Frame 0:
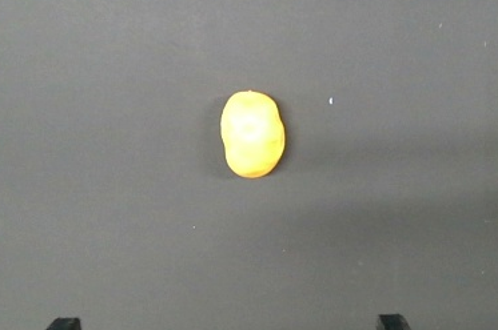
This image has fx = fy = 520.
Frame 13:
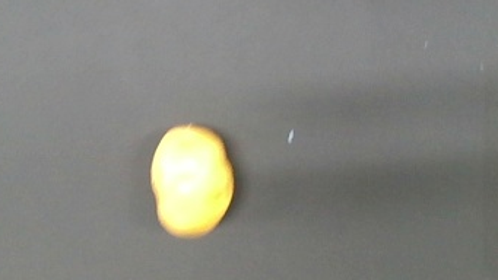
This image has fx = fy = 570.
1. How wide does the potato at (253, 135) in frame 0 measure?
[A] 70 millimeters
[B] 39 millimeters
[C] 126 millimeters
A
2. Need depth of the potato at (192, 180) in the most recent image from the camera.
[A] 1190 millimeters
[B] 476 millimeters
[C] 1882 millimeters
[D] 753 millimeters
B
